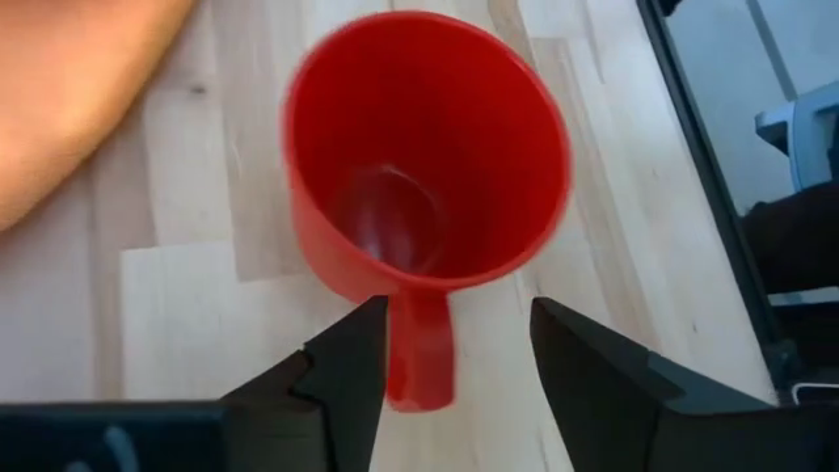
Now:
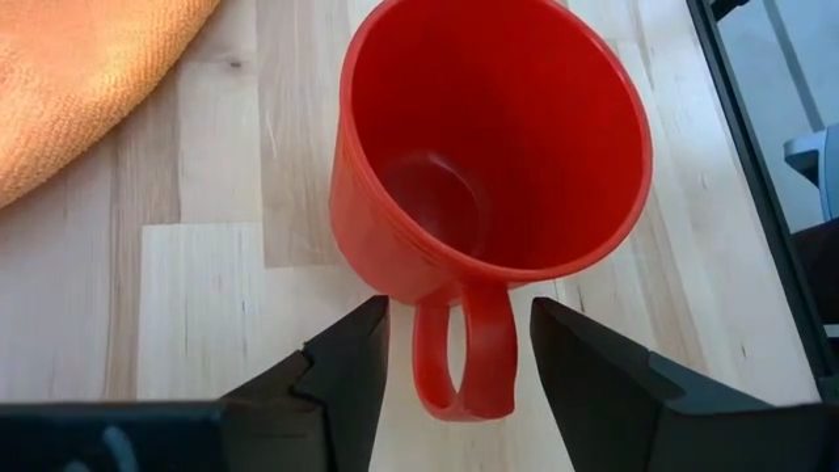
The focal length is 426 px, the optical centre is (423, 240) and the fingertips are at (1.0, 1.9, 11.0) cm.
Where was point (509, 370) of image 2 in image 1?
[453, 365]
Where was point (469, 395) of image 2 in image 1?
[416, 389]
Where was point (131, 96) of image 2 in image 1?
[99, 130]
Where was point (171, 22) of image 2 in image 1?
[132, 56]
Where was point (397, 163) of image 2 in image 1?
[357, 176]
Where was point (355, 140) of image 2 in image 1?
[300, 174]
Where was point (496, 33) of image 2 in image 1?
[433, 58]
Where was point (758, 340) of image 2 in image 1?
[708, 317]
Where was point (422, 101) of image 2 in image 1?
[374, 121]
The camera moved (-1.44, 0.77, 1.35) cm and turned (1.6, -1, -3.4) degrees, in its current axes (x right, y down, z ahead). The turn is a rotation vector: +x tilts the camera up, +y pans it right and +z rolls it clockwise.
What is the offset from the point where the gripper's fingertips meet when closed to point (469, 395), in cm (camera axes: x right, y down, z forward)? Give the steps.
Match in image 1: (416, 389)
Lens distortion: small
With the camera's turn undone = (416, 389) rotated by (-1.6, 1, 3.4) degrees = (414, 402)
Disparity in x = 414 - 469 = -55 px
Pixels from centre = 414 - 423 = -9 px
Depth = (focal length × move right - pixels from centre × move ahead) / disparity = (426 × (-1.44) - (-9) × 1.35) / (-55) = (-613.44 - (-12.15)) / (-55) = -601.29 / (-55) = 10.9 cm
Right of the camera = (x - centre x) × depth / focal length = (469 - 423) × 10.9 / 426 = 1.2 cm
Down from the camera = (y - centre y) × depth / focal length = (395 - 240) × 10.9 / 426 = 4.0 cm
Offset = (right, down, depth) - fingertips = (1.2, 4.0, 10.9) - (1.0, 1.9, 11.0) = (0.2, 2.1, -0.1) cm
Would the fingertips close on that exact spot? no
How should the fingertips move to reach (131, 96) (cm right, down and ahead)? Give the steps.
Match in image 1: (99, 130)
Lens distortion: small
With the camera's turn undone = (99, 130) rotated by (-1.6, 1, 3.4) degrees = (119, 126)
Disparity in y = 126 - 96 = 30 px
Pixels from centre = 126 - 240 = -114 px
Depth = (focal length × move down - pixels from centre × move ahead) / disparity = (426 × 0.77 - (-114) × 1.35) / 30 = (328.02 - (-153.9)) / 30 = 481.92 / 30 = 16.1 cm
Right of the camera ≈ -11.2 cm
Down from the camera ≈ -5.5 cm
Offset = (right, down, depth) - fingertips = (-11.2, -5.5, 16.1) - (1.0, 1.9, 11.0) = (-12.2, -7.4, 5.1) cm
Would the fingertips close on that exact spot? no
